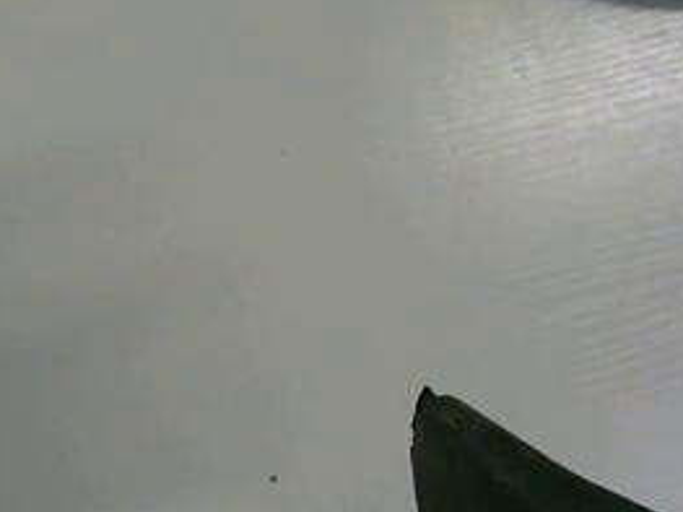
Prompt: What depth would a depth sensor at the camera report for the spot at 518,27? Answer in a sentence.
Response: From the lens, the spot at 518,27 is about 37.2 cm away.

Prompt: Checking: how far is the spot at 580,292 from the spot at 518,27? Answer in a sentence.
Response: The segment joining the spot at 580,292 and the spot at 518,27 has a length of 9.8 cm.

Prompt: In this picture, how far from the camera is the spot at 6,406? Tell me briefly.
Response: The spot at 6,406 sits 38.0 cm from the camera.

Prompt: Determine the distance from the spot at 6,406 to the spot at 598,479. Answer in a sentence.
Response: The 3D distance between the spot at 6,406 and the spot at 598,479 comes to 22.6 cm.

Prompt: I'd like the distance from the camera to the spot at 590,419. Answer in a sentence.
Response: Relative to the camera, the spot at 590,419 sits at a depth of 38.9 cm.

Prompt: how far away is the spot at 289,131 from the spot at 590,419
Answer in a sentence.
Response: In the real scene, the spot at 590,419 and the spot at 289,131 are separated by 15.4 cm, point to point.

